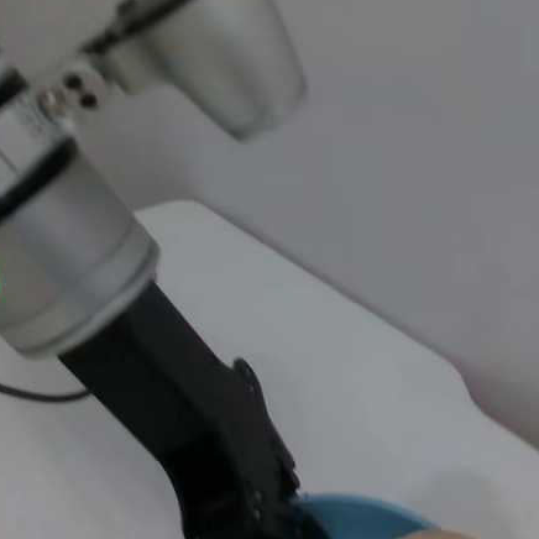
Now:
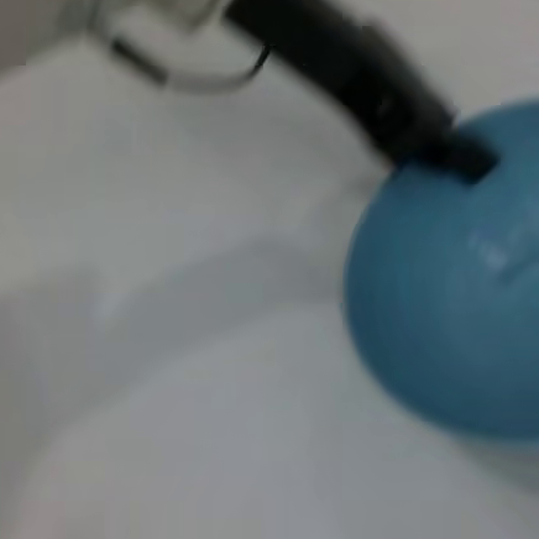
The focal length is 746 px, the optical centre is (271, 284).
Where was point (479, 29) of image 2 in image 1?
[322, 315]
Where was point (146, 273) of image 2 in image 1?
out of view
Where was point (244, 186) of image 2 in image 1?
[70, 438]
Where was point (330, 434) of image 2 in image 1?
out of view
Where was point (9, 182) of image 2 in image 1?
out of view
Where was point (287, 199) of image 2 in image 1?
[114, 460]
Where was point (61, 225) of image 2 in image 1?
out of view
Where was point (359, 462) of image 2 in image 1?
out of view
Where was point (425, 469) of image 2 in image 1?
out of view
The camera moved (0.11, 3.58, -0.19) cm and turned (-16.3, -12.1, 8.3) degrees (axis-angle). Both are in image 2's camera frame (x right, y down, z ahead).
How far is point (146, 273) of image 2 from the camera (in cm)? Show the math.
Match in image 1: out of view, so can't triangulate
Depth ≈ 50.5 cm
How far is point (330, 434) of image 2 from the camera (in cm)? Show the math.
Match in image 1: out of view, so can't triangulate
Depth ≈ 38.1 cm
